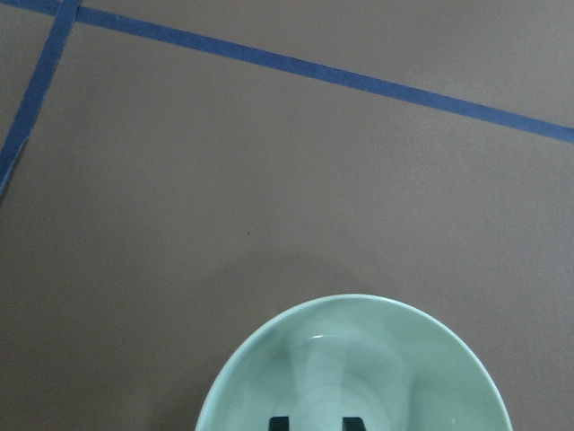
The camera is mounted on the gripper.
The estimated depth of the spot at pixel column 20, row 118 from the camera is 20.7cm.
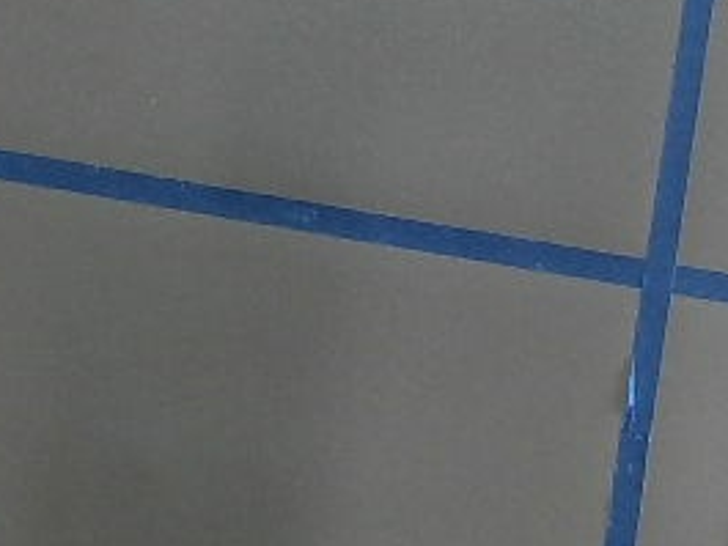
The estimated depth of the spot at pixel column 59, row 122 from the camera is 42.6cm.
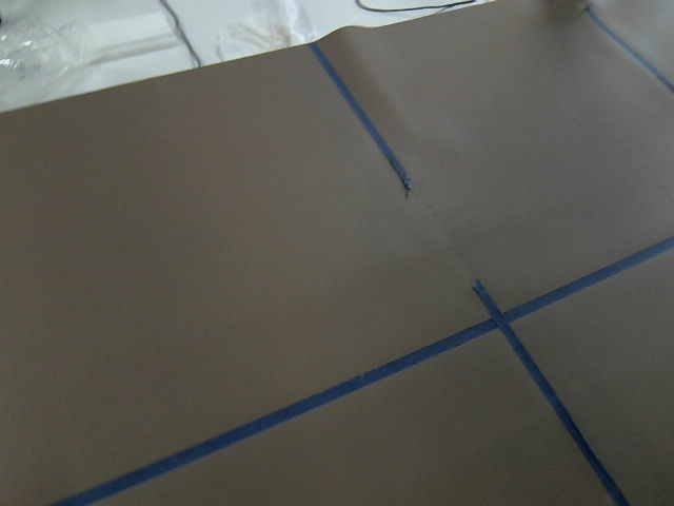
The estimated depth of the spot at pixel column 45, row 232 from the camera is 42.9cm.
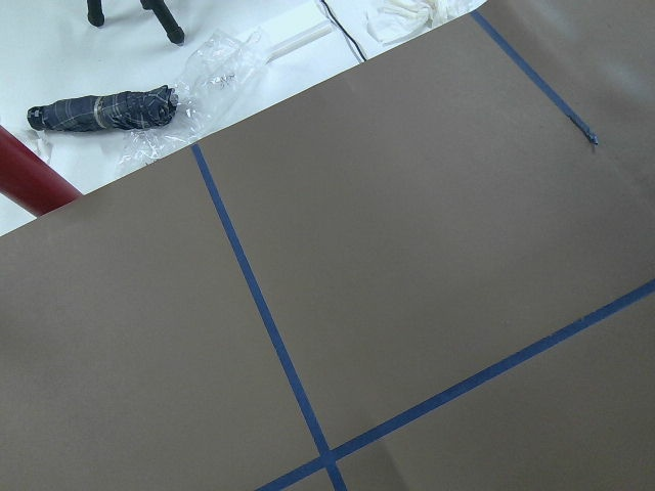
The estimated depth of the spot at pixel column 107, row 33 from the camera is 86.2cm.
